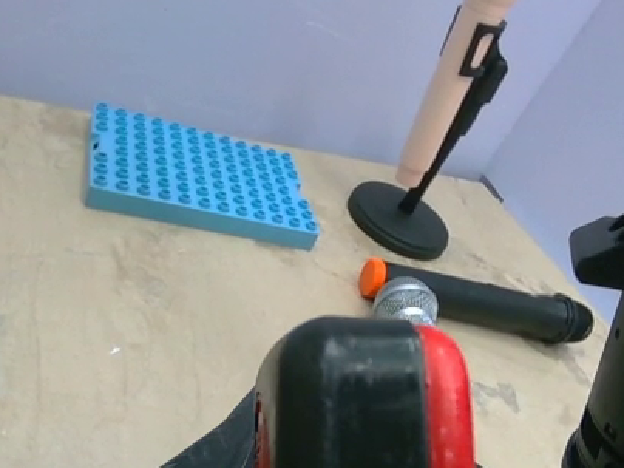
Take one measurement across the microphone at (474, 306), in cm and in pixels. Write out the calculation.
Real size ~ 3.8 cm
Edge pixels: (471, 324), (479, 283)
Apparent size = sqrt((479 - 471)**2 + (324 - 283)**2) = 42 px
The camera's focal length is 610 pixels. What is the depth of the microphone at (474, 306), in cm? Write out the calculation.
Depth = focal length * real size / apparent size = 610 * 3.8 / 42 = 55.2 cm
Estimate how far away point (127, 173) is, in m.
0.466
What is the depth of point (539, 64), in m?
0.786
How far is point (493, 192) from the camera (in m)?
0.880
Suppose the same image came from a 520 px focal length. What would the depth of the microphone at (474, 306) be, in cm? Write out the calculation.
Depth = focal length * real size / apparent size = 520 * 3.8 / 42 = 47.0 cm
